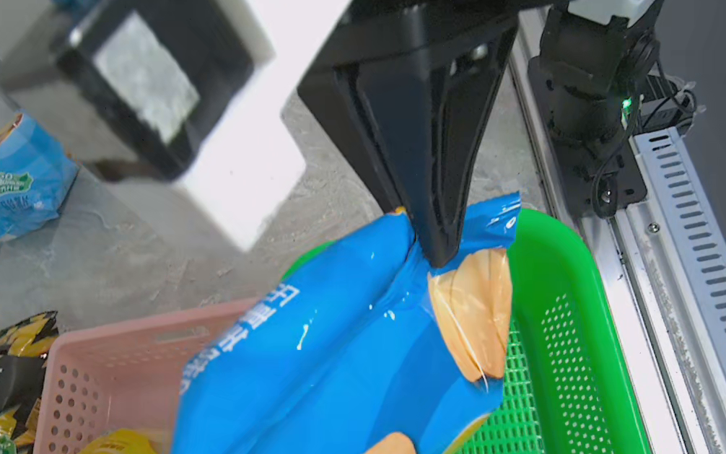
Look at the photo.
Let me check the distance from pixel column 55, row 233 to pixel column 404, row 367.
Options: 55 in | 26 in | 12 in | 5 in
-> 26 in
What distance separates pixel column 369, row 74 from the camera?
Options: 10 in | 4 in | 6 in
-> 6 in
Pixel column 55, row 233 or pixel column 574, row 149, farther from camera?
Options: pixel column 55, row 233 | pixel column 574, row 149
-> pixel column 55, row 233
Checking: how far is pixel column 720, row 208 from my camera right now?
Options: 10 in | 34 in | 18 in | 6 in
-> 18 in
